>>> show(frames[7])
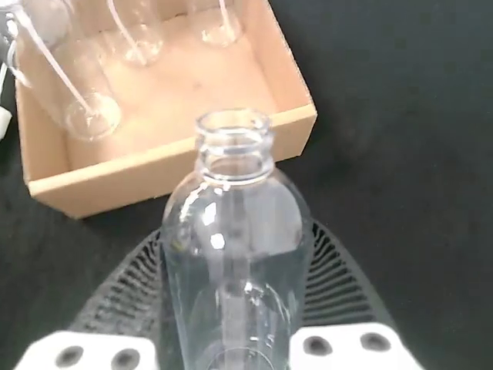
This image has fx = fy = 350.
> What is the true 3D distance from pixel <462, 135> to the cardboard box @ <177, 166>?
0.192 m
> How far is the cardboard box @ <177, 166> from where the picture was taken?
0.196 m
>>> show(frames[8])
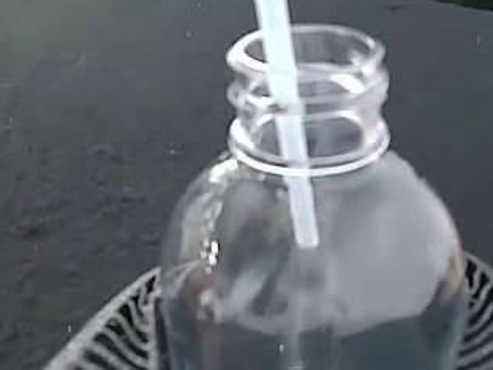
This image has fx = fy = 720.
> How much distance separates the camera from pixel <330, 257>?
0.100 m
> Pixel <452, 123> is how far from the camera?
0.407 m
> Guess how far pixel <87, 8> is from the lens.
0.514 m
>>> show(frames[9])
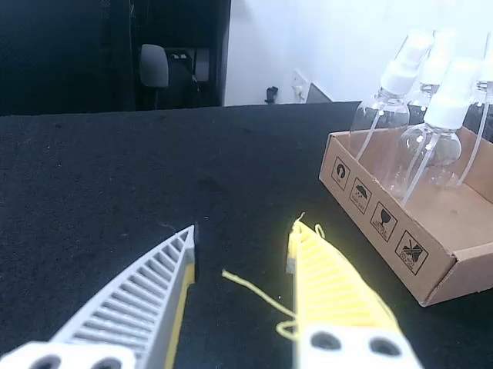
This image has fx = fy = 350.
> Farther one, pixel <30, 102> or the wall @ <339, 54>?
the wall @ <339, 54>
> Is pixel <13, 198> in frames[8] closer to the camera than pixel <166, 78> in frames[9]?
yes
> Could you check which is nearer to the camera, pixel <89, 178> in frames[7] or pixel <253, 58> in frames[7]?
pixel <89, 178> in frames[7]
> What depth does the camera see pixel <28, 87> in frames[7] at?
0.194 m
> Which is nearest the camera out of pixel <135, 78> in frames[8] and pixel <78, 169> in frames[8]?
pixel <78, 169> in frames[8]
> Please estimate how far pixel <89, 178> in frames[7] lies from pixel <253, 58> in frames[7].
0.142 m
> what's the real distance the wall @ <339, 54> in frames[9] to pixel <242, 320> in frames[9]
1.201 m
